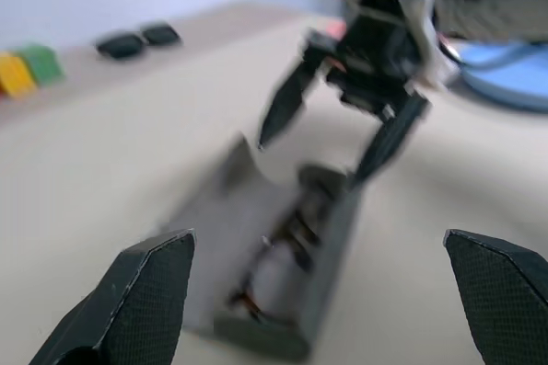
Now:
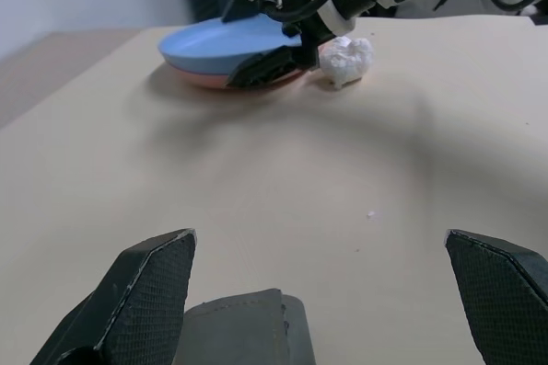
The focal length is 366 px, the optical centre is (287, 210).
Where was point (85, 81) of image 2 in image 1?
[253, 36]
